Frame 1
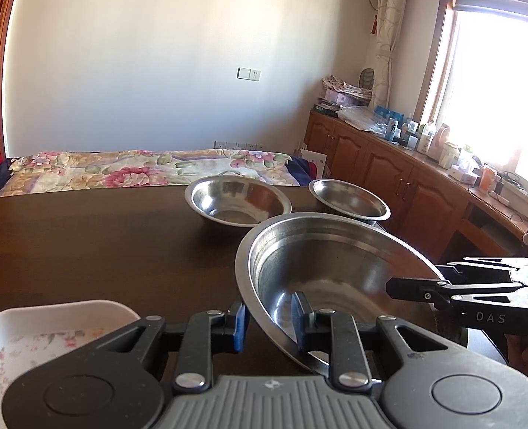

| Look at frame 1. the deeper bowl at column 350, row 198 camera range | 453 millimeters |
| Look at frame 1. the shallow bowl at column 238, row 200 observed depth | 378 millimeters |
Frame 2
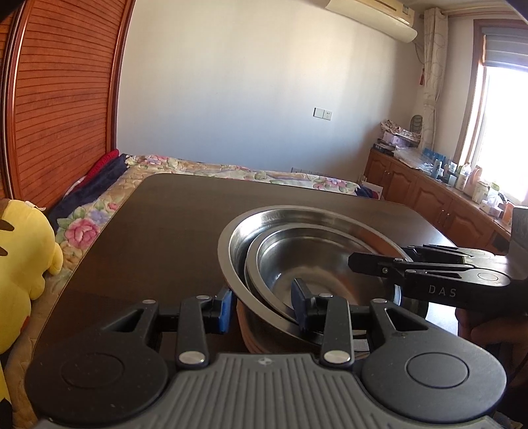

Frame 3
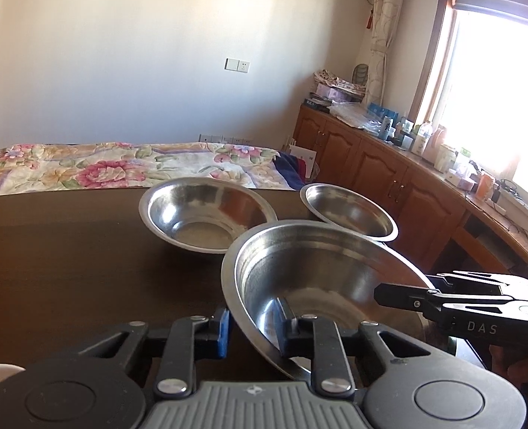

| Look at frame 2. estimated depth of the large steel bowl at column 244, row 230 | 197 millimeters |
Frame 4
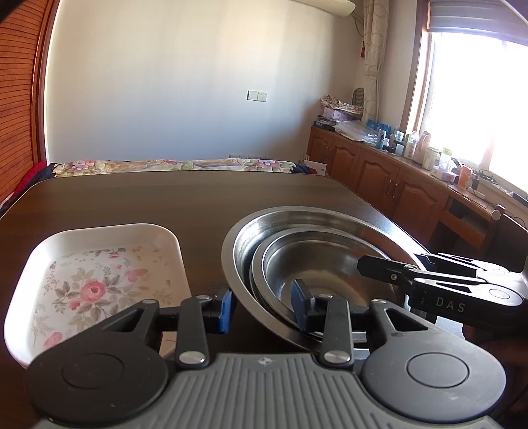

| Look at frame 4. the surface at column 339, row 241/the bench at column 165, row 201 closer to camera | the surface at column 339, row 241 |
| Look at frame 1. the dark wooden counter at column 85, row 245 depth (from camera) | 267 millimeters |
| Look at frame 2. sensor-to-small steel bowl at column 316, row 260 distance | 230 millimeters |
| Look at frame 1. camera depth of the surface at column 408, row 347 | 68 millimeters |
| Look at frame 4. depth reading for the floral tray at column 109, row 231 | 204 millimeters |
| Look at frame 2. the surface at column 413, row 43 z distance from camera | 1666 millimeters |
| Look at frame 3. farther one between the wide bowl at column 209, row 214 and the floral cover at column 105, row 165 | the floral cover |
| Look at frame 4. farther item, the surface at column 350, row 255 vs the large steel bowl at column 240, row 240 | the surface at column 350, row 255 |
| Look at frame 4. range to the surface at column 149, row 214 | 307 millimeters |
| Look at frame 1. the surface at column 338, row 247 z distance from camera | 227 millimeters |
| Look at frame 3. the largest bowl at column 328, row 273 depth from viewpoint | 225 millimeters |
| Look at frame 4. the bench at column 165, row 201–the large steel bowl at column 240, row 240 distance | 218 millimeters |
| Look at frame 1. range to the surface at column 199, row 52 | 1720 millimeters |
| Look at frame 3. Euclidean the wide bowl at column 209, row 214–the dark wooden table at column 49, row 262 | 177 millimeters |
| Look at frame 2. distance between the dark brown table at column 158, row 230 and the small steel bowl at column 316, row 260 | 211 millimeters |
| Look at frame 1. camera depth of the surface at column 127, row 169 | 1080 millimeters |
